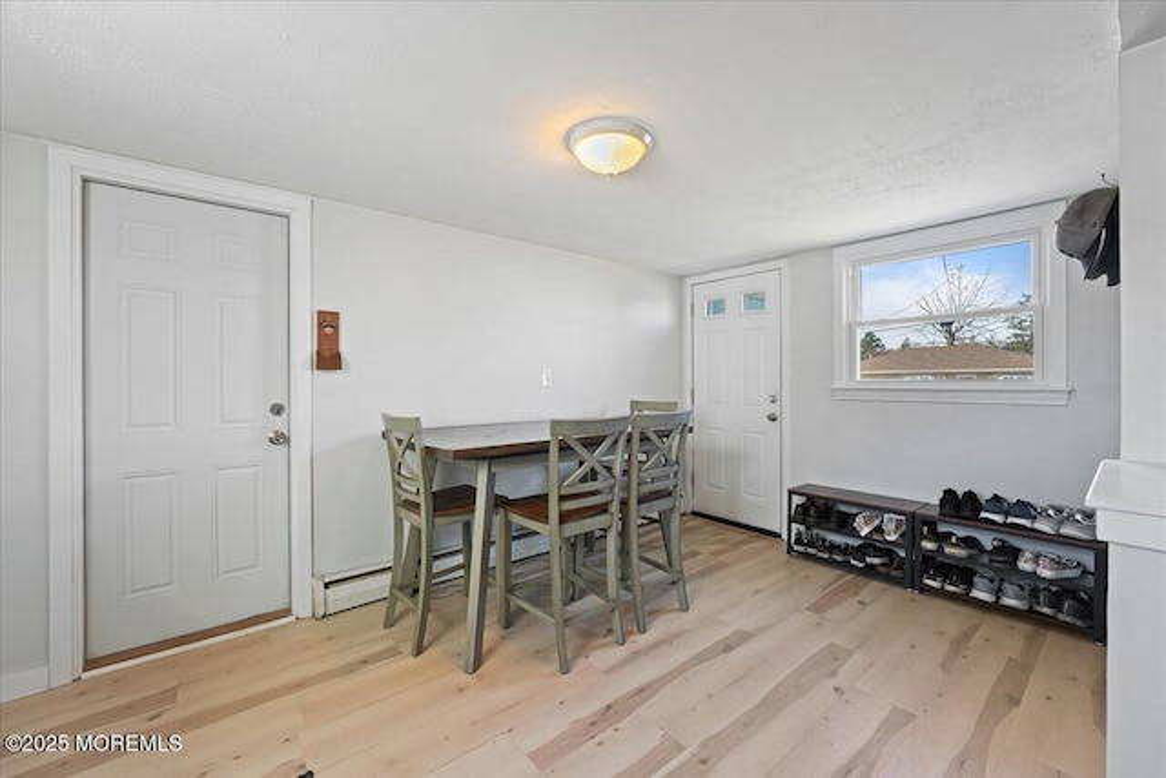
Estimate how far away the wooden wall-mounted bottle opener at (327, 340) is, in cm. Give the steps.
Edges: (328, 310), (328, 371)
Actual size ~ 31.5 cm
Size in pixels = 371 - 310 = 61 px
Focal length ~ 500 px
Depth = focal length * actual size / size in pixels = 500 * 31.5 / 61 = 258.2 cm
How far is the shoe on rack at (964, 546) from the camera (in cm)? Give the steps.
Edges: (943, 545), (982, 548)
Actual size ~ 21.6 cm
Size in pixels = sqrt((982 - 943)**2 + (548 - 545)**2) = 39 px
Depth = focal length * actual size / size in pixels = 500 * 21.6 / 39 = 276.9 cm
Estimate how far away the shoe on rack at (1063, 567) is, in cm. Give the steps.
Edges: (1036, 564), (1082, 574)
Actual size ~ 23.1 cm
Size in pixels = sqrt((1082 - 1036)**2 + (574 - 564)**2) = 47 px
Depth = focal length * actual size / size in pixels = 500 * 23.1 / 47 = 245.7 cm
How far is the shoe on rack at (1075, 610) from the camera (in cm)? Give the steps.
Edges: (1058, 610), (1092, 611)
Actual size ~ 16.2 cm
Size in pixels = sqrt((1092 - 1058)**2 + (611 - 610)**2) = 34 px
Depth = focal length * actual size / size in pixels = 500 * 16.2 / 34 = 238.2 cm
